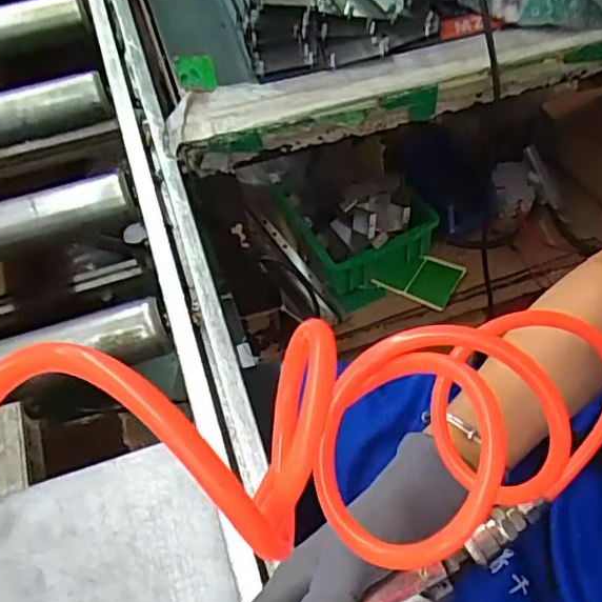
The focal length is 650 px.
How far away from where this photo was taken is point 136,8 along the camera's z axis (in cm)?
73.1

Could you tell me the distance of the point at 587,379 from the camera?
0.387 metres

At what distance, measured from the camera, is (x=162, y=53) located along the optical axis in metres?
0.675

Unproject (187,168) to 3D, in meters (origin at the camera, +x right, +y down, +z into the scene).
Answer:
(-0.098, -0.116, 0.602)

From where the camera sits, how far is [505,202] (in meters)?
0.980

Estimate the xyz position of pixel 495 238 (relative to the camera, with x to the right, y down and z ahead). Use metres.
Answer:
(0.300, -0.095, 0.982)

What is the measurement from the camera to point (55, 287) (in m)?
1.335

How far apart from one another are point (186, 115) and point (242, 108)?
1.93 inches

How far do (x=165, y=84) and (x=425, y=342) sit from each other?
49.0cm

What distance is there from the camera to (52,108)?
2.300 ft

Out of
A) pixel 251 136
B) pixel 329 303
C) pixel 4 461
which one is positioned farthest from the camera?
pixel 329 303

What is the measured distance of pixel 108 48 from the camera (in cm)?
70.2

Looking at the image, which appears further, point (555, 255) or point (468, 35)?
point (555, 255)

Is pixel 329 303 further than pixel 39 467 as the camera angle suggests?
Yes

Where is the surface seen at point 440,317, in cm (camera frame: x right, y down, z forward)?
(20.9, 2.5, 94.9)

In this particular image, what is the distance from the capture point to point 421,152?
3.308 feet

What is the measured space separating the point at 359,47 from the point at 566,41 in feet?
0.667

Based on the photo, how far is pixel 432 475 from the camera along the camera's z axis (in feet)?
1.124

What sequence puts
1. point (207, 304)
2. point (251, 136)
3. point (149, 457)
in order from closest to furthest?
point (149, 457) → point (207, 304) → point (251, 136)

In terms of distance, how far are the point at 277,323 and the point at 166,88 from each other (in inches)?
12.59

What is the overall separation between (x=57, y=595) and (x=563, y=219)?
84.0 centimetres

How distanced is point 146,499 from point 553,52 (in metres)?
0.544

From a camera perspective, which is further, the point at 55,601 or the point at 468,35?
the point at 468,35
